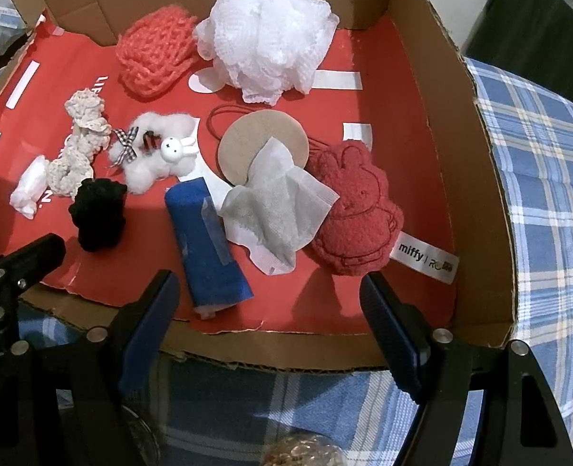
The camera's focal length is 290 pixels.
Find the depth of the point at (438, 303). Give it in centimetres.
12.2 cm
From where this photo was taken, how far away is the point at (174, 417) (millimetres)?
130 mm
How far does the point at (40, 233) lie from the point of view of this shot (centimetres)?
16.1 cm
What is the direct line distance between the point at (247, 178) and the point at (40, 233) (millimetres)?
162 mm
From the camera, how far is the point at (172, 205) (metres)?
0.154 m
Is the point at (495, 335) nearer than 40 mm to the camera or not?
no
